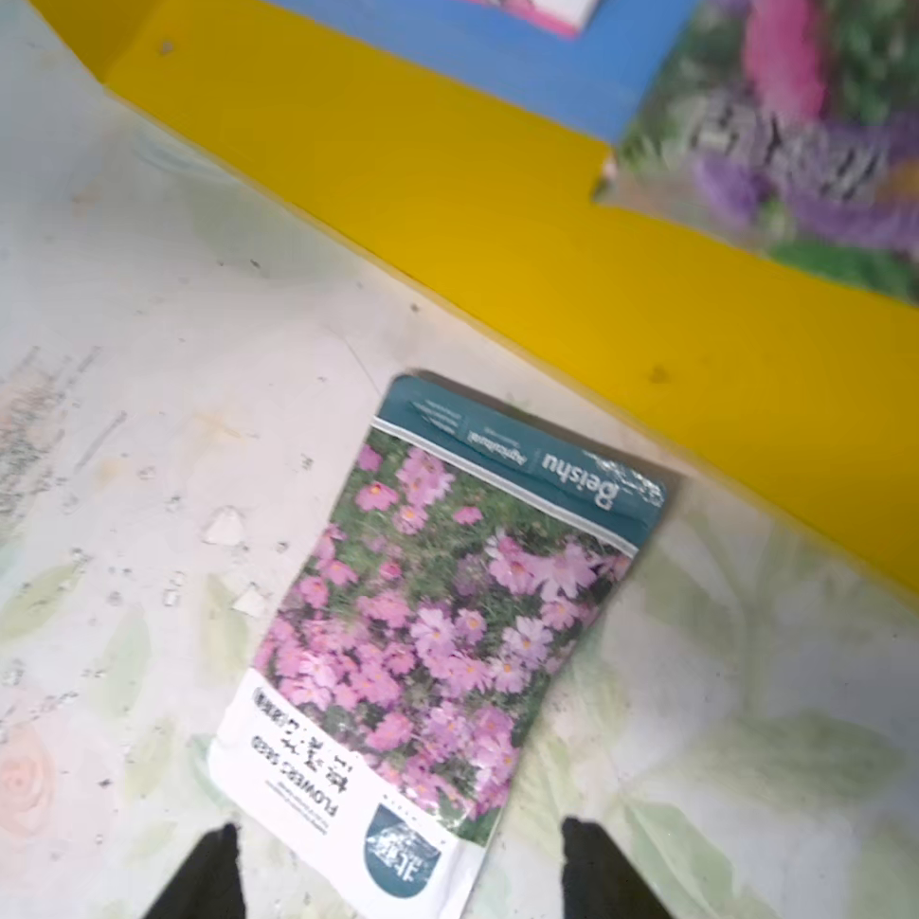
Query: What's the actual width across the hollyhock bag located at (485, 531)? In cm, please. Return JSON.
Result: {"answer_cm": 10.5}
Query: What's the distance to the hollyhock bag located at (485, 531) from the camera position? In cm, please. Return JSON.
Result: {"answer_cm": 24.0}
